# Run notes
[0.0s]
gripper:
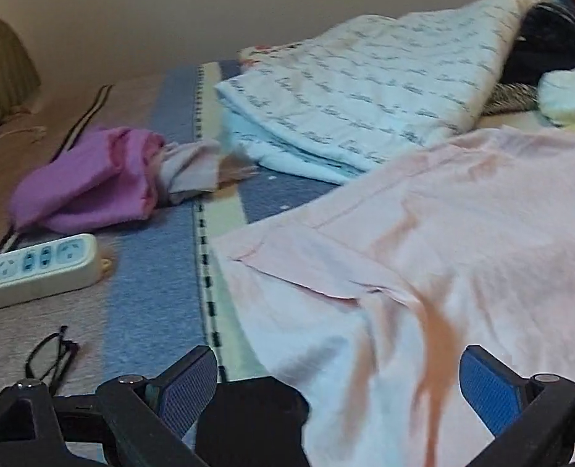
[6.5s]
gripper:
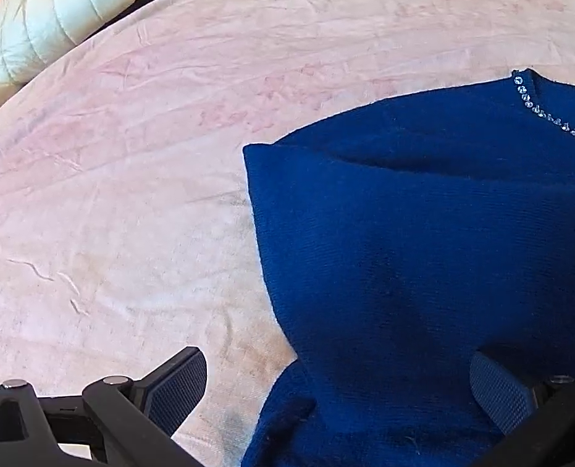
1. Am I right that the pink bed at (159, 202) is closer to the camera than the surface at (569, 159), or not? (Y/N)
N
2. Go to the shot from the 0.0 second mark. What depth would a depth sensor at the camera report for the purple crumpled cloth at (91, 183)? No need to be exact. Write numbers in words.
fifty-three centimetres
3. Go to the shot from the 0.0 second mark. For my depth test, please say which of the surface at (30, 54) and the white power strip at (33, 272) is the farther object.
the surface at (30, 54)
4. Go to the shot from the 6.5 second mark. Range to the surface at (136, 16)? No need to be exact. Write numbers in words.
fifty-nine centimetres
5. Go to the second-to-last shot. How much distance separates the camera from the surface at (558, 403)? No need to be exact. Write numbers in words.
seven centimetres
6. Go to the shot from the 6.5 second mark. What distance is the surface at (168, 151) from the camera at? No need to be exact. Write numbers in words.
thirty-one centimetres
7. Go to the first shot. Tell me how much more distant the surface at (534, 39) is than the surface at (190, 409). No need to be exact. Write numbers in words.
sixty-seven centimetres
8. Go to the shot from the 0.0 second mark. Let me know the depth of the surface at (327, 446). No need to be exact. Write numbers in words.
twenty-six centimetres
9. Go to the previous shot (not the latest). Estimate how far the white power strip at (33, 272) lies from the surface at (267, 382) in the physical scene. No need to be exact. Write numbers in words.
twenty-nine centimetres
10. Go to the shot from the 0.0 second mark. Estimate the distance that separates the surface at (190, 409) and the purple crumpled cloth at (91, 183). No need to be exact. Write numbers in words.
forty-eight centimetres
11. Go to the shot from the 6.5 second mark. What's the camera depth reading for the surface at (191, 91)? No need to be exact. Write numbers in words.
thirty-seven centimetres
